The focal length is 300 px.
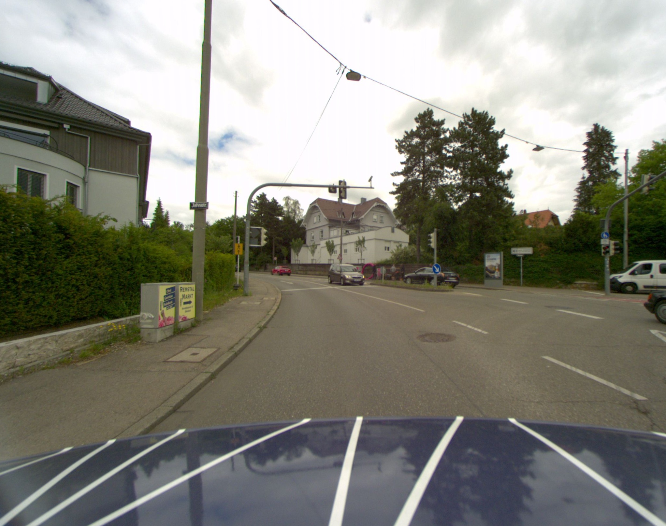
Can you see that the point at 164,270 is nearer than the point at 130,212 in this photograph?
Yes

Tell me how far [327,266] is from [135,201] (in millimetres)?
26618

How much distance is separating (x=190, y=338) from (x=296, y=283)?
1811cm

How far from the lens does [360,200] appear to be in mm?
62964

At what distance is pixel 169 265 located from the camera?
897 centimetres

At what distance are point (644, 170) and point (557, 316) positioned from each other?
901 inches

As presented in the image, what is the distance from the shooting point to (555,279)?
70.7 feet

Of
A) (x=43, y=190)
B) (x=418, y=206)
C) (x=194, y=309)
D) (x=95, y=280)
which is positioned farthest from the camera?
(x=418, y=206)

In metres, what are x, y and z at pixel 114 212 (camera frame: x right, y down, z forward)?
(-13.55, -3.18, 20.21)

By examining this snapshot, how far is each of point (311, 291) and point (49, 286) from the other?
1365 centimetres

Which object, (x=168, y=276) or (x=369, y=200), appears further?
(x=369, y=200)

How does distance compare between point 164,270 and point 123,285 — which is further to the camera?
point 164,270

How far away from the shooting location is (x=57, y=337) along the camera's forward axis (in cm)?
557

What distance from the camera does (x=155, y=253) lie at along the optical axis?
8713mm

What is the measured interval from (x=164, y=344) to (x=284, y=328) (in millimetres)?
2924

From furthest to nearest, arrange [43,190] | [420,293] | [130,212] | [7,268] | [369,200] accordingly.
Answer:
1. [369,200]
2. [130,212]
3. [43,190]
4. [420,293]
5. [7,268]

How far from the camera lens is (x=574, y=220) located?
814 inches

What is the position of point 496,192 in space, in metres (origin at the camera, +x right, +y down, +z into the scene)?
(14.41, -6.17, 24.67)

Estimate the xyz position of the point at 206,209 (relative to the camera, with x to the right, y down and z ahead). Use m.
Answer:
(-3.13, -1.34, 7.87)

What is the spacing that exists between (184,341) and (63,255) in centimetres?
257

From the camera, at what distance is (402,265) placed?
30051 millimetres

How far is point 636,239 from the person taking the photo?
18746 mm

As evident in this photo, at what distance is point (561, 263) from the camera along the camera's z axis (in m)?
21.3
